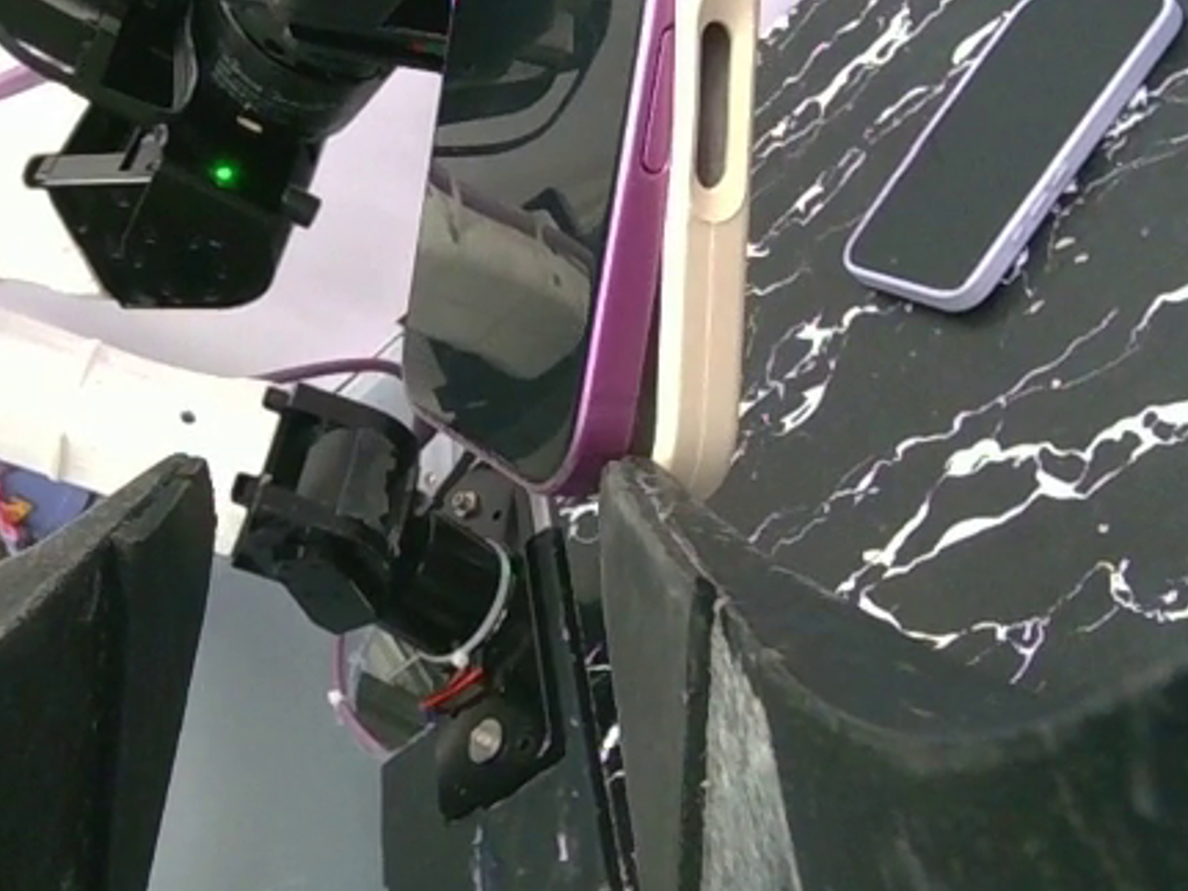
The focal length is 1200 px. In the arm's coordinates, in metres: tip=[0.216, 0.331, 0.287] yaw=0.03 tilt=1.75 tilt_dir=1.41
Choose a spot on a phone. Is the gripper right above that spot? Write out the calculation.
Phone: at (547, 216)
Where the gripper would land: below the picture
Offset right in the picture ≈ 0.029 m
Offset up in the picture ≈ 0.028 m
Picture right, in the arm's axes = (cos(yaw), sin(yaw)) = (cos(0.03), sin(0.03)) = (1.000, 0.030)
Picture up, in the arm's axes = (-sin(yaw), cos(yaw)) = (-0.030, 1.000)
Move = offset right * picture right + offset up * picture up = 0.029 * (1.000, 0.030) + 0.028 * (-0.030, 1.000) = (0.028, 0.029) m
Target = tip + move = (0.216, 0.331) + (0.028, 0.029) = (0.244, 0.360) m
Distance to move = sqrt(0.028^2 + 0.029^2) = 0.040 m
Lined up (within 0.02 m)? 0.040 >= 0.02, so no
